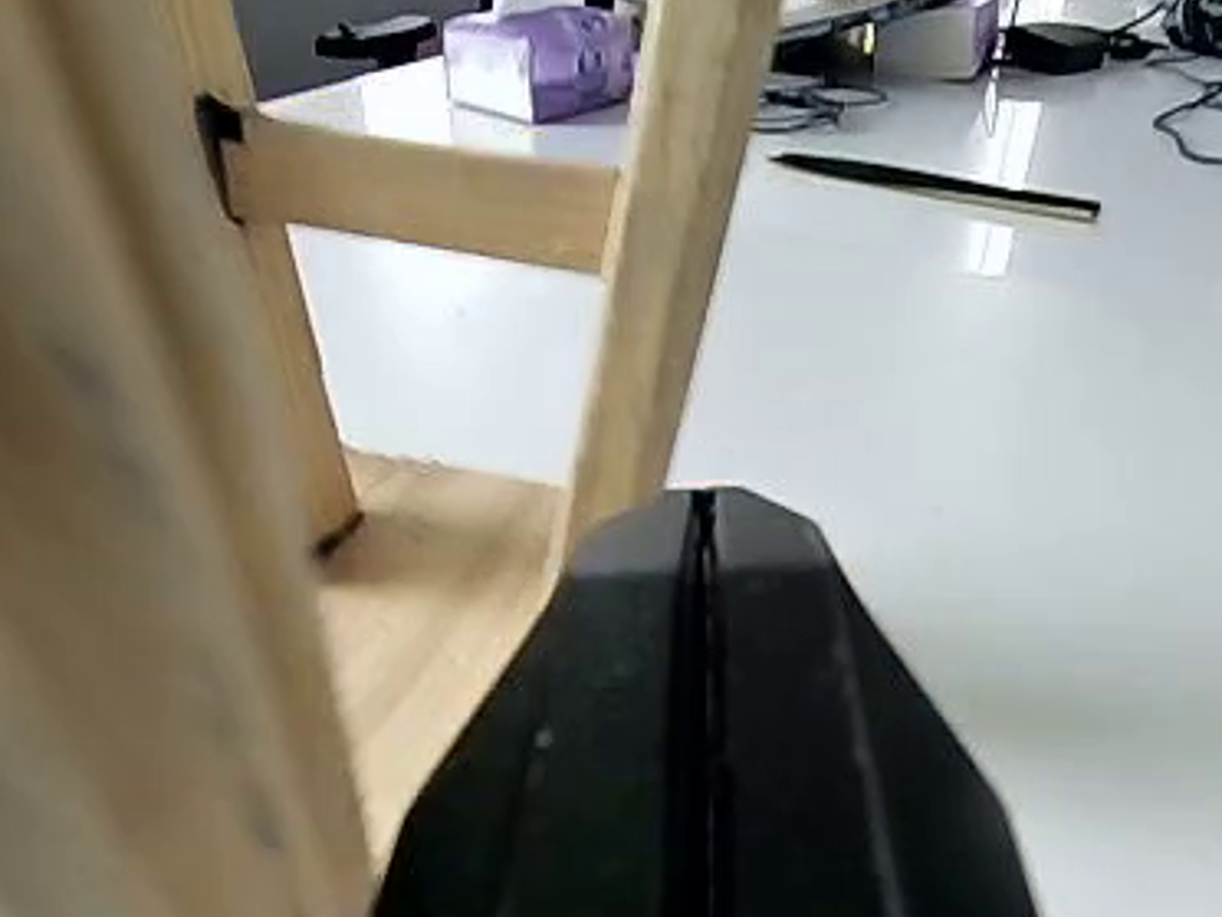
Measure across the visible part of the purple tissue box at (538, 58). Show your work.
True span: about 8.0 cm
Opposite edges: (538, 11), (538, 119)
Span in pixels = 119 - 11 = 108 px
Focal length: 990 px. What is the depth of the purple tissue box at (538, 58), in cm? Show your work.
Depth = focal length * true span / span in pixels = 990 * 8.0 / 108 = 73.3 cm
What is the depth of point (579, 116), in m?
0.77
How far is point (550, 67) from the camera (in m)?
0.74
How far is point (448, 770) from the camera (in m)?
0.07
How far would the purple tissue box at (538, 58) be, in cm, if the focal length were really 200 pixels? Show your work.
Depth = focal length * true span / span in pixels = 200 * 8.0 / 108 = 14.8 cm
